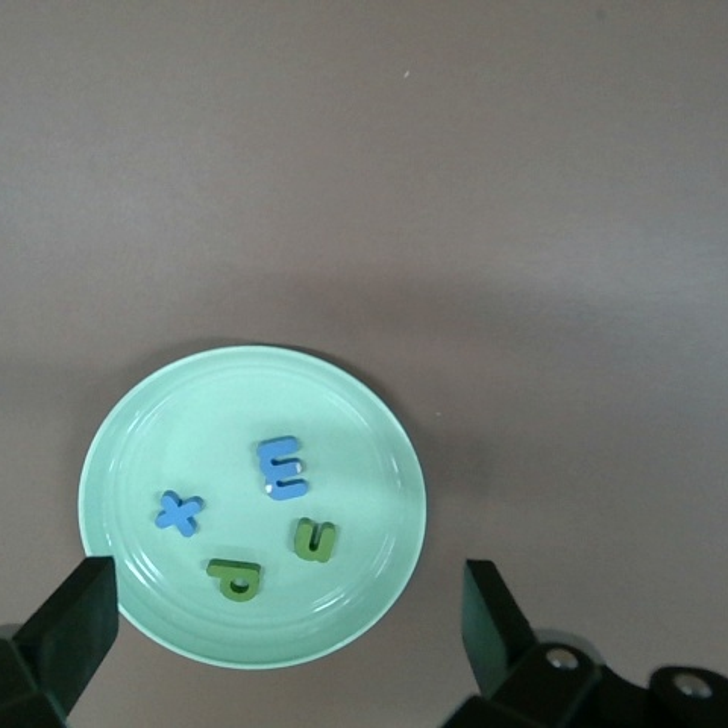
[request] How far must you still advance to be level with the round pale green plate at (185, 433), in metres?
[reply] approx. 0.188 m
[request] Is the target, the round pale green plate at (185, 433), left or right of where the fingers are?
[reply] left
